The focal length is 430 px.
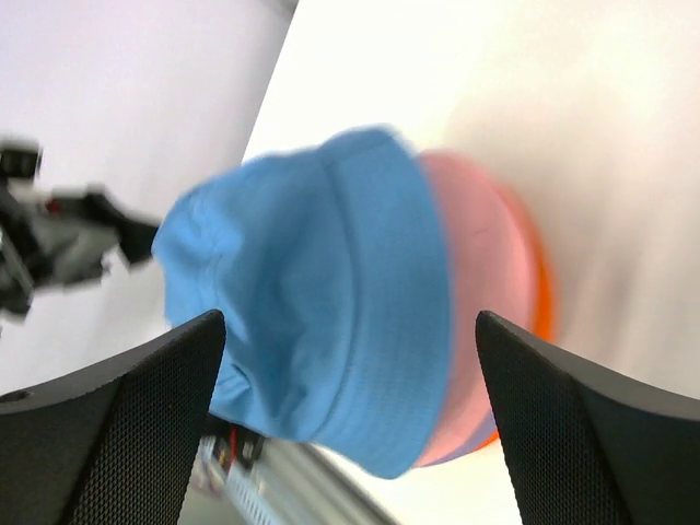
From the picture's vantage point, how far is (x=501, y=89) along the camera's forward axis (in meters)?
0.47

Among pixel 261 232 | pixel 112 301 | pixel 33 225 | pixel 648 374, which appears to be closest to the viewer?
pixel 261 232

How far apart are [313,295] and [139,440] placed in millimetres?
159

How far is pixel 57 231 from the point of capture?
398 millimetres

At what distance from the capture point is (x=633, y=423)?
0.209ft

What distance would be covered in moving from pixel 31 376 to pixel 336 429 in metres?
0.77

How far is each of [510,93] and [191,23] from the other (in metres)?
0.65

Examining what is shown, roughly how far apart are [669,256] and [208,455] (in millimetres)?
692

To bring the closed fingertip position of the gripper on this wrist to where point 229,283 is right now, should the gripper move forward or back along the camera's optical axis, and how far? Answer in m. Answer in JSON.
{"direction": "forward", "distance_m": 0.077}

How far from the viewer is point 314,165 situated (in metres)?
0.27

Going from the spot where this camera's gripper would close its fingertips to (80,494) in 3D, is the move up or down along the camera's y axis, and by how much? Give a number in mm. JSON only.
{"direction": "down", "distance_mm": 24}

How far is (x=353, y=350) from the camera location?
237 mm

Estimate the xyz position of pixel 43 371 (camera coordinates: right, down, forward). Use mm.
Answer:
(-556, 209, 763)

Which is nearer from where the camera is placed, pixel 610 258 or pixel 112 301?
pixel 610 258

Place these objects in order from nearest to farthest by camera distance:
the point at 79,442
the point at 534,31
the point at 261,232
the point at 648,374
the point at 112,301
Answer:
the point at 79,442
the point at 261,232
the point at 648,374
the point at 534,31
the point at 112,301

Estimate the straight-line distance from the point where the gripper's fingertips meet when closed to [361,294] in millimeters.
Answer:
94

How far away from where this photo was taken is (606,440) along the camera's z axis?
0.07 m

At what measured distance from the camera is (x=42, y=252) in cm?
39.7

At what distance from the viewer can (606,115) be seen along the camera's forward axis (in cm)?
38.6

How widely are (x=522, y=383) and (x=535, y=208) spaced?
34.5 centimetres

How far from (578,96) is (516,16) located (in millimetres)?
142

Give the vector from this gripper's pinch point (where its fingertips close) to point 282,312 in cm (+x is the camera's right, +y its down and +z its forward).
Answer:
(-3.7, 1.5, 9.3)

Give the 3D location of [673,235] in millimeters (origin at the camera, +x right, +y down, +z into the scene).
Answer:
(252, -16, 327)

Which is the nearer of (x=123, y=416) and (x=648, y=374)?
(x=123, y=416)

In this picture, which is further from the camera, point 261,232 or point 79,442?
point 261,232

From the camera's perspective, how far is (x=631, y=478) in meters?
0.07

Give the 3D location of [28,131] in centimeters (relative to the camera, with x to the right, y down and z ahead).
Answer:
(-51.8, -20.0, 68.6)
